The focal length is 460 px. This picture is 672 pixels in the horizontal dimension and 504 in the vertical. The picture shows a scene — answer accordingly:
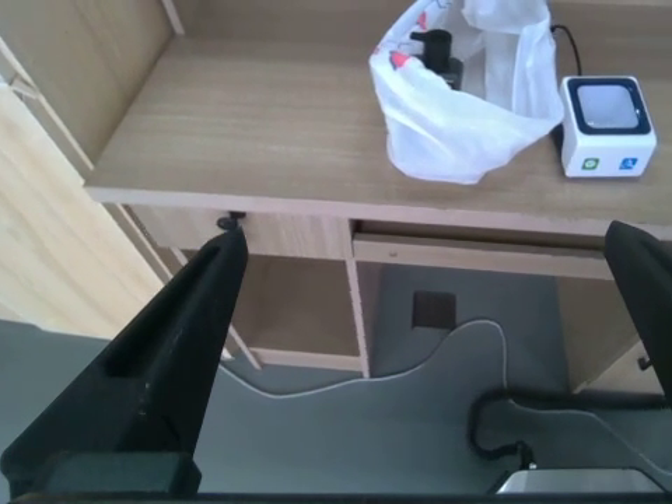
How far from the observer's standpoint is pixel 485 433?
1053 mm

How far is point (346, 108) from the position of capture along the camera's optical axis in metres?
0.64

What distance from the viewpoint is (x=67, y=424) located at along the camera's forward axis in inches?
3.02

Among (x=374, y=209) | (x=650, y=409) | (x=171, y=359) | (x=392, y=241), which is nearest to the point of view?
(x=171, y=359)

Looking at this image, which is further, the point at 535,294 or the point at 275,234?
the point at 535,294

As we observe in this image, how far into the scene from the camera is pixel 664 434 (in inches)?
39.62

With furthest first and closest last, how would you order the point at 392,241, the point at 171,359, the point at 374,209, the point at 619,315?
the point at 619,315 > the point at 392,241 > the point at 374,209 > the point at 171,359

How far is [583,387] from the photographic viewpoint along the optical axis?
1.01 metres

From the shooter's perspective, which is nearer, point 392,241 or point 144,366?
point 144,366

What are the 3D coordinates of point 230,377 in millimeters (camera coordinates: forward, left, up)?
(1203, 263, -319)

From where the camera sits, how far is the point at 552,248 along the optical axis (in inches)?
23.48

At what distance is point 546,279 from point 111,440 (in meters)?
1.35

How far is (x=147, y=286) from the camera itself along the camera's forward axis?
2.939 ft

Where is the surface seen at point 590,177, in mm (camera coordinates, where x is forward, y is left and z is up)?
(532, -308, 91)

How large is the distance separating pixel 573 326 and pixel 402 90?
85.9cm

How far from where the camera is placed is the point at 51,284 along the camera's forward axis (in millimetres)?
988

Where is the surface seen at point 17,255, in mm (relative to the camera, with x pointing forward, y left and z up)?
(901, 576, -7)

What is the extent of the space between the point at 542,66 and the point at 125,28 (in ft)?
1.86

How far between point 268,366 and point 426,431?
16.86 inches

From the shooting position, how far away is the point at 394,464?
1.04 metres

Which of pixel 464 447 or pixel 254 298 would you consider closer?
pixel 464 447

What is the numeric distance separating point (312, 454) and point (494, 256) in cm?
70.5

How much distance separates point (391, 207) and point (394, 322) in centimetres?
73.8
